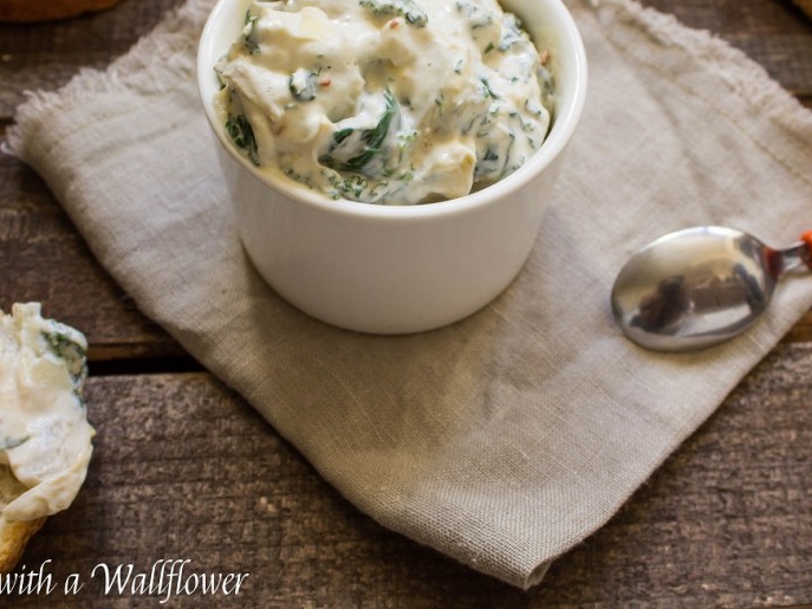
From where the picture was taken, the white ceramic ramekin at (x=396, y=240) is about 33.6 cm away.
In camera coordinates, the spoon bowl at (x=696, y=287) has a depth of 38.3 cm.
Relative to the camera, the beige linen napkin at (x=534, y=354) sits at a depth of 37.7 cm.
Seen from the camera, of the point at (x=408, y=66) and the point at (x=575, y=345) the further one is the point at (x=575, y=345).
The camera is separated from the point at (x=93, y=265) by 38.9 cm.
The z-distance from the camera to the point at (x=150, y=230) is 38.9 cm.
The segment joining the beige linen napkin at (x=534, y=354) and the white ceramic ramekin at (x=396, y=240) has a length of 5.9 cm.
